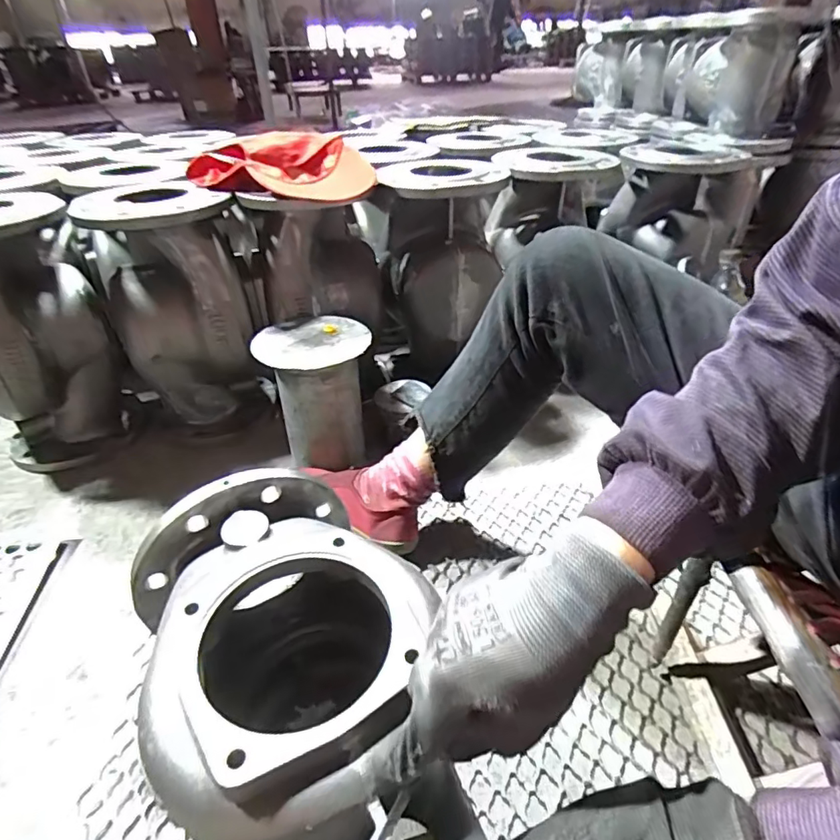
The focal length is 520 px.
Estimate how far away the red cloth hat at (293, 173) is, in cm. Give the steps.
Edges: (192, 160), (376, 184)
Physical size ~ 27.4 cm
Apparent size = sqrt((376 - 192)**2 + (184 - 160)**2) = 186 px
Depth = focal length * physical size / apparent size = 520 * 27.4 / 186 = 76.6 cm
